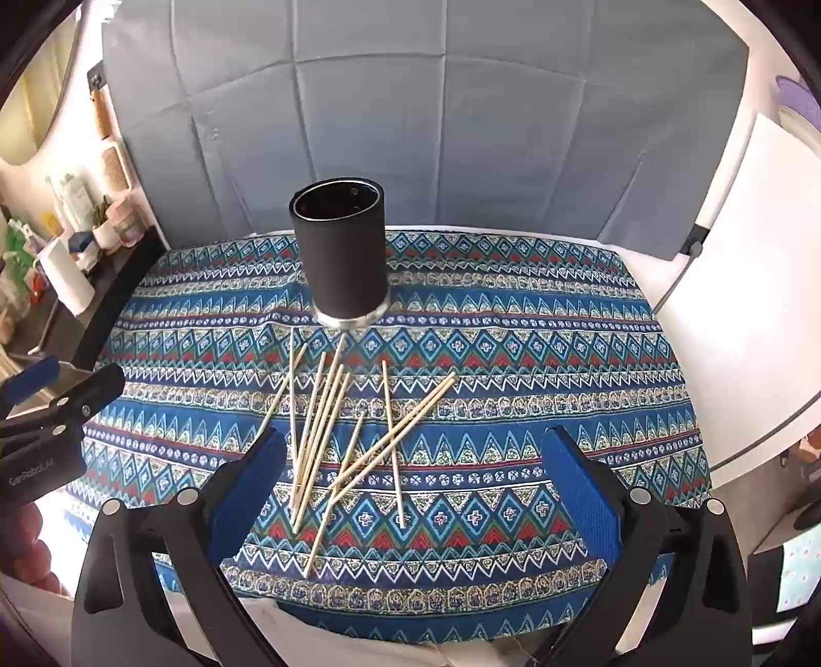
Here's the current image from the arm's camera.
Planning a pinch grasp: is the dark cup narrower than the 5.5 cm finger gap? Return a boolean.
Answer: False
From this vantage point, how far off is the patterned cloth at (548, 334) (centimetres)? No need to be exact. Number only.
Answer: 42
